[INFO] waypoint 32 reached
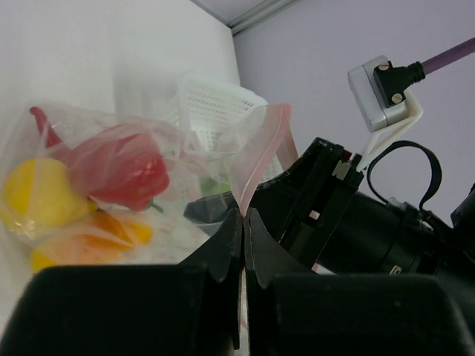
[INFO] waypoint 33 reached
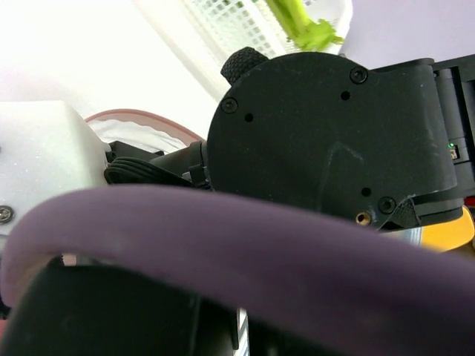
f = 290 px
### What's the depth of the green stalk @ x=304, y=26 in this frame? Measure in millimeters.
408 mm.

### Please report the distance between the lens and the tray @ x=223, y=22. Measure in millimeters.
348 mm.

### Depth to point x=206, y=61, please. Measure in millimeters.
389 mm.

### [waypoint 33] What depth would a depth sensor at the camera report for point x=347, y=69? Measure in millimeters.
94 mm.

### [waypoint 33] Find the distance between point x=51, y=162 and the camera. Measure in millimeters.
89 mm.

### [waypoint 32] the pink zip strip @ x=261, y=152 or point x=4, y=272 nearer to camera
The pink zip strip @ x=261, y=152.

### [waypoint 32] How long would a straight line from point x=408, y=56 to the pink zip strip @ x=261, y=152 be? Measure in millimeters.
551 mm.

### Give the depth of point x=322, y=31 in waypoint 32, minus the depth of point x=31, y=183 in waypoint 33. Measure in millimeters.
569 mm.

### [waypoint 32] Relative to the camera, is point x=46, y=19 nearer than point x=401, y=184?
Yep.

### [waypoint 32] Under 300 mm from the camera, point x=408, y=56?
Nope.

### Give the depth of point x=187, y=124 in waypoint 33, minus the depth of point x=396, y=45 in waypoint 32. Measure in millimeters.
-215 mm.

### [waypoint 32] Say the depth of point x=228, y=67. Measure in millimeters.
694 mm.

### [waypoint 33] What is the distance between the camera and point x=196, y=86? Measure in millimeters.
373 mm.

